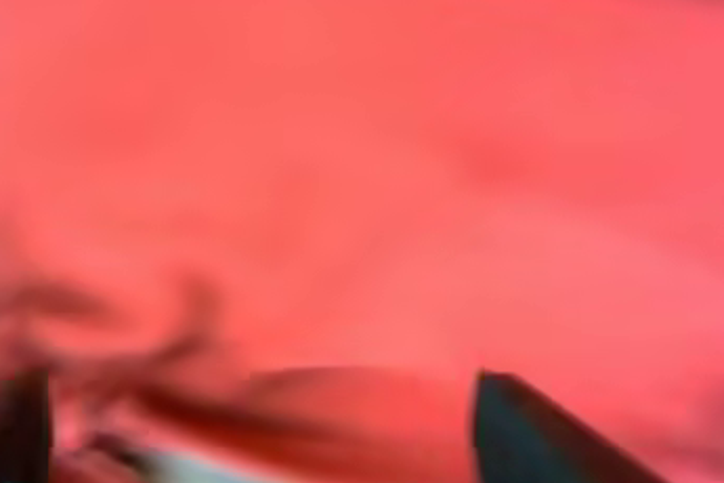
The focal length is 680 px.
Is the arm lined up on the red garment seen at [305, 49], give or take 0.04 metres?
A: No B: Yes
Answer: B
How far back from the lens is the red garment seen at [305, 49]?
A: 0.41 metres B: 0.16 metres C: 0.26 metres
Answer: B
